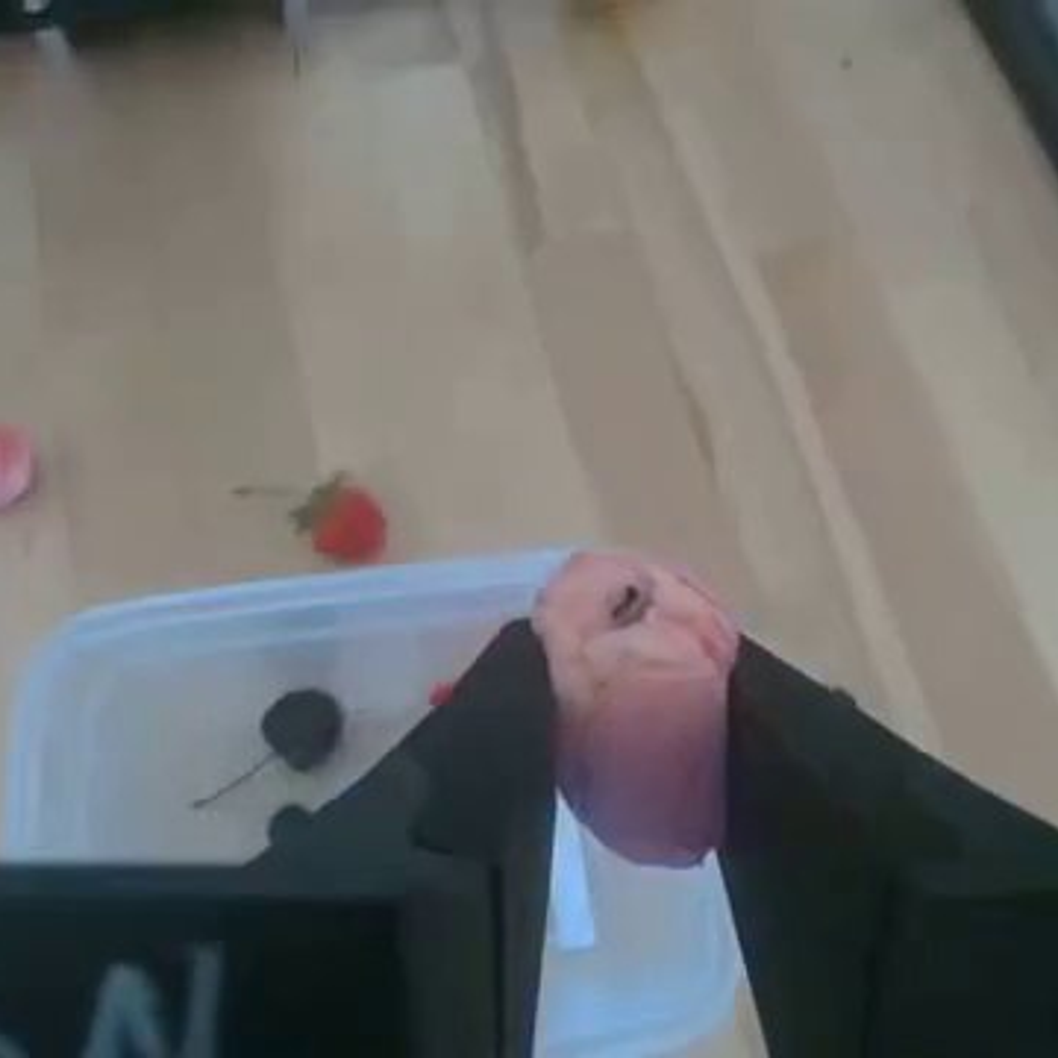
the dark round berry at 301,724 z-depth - 312 mm
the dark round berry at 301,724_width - 25 mm
